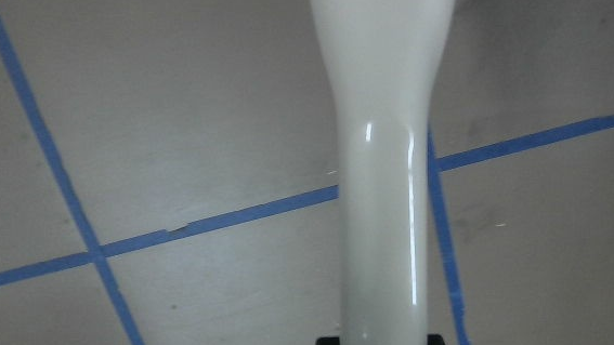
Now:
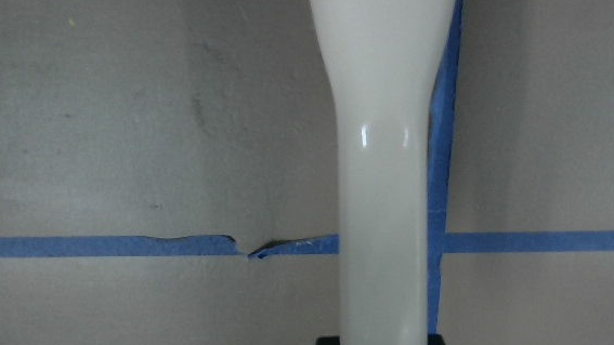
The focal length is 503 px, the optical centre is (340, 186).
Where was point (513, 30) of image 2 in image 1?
out of view
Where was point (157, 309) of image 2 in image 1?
[600, 169]
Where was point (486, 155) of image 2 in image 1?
out of view
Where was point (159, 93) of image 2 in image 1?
[612, 19]
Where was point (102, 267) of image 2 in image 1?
[567, 146]
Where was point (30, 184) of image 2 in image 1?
[529, 98]
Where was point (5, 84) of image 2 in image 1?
[522, 36]
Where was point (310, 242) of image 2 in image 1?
out of view
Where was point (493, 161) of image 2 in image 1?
out of view
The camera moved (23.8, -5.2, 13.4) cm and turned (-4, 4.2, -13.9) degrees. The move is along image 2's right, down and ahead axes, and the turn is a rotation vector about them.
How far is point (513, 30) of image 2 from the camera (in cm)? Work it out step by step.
Match in image 1: out of view, so can't triangulate
Depth ≈ 17.8 cm
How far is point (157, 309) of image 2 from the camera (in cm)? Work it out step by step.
Match in image 1: (600, 169)
Lens distortion: small
Corrected for the turn = (600, 169) rotated by (4, -4.2, 13.9) degrees = (556, 192)
Parallax in x = 556 − 157 = 399 px
Pixels from centre = 556 − 340 = 216 px
Depth = (focal length × move right − pixels from centre × move ahead) ÷ parallax = (503 × 23.8 − 216 × 13.4) ÷ 399 = (11971.4 − 2894.4) ÷ 399 = 9077 ÷ 399 = 22.7 cm
